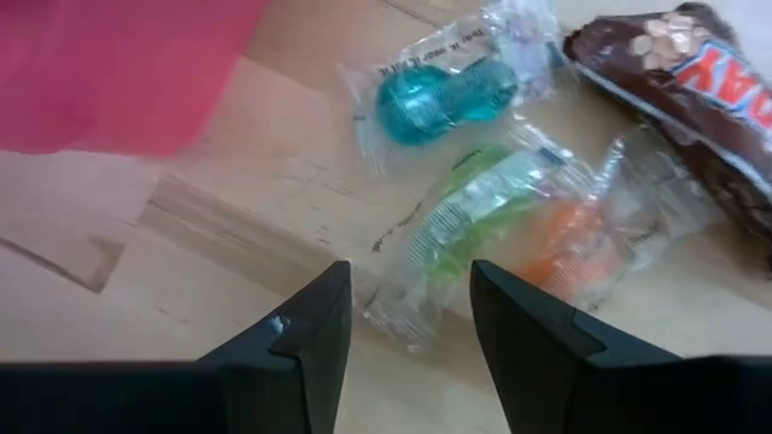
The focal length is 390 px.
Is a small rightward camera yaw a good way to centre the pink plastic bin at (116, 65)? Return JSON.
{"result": "no"}
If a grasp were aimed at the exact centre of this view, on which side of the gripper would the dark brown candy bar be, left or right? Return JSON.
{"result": "right"}
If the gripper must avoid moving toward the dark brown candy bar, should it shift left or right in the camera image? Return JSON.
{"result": "left"}
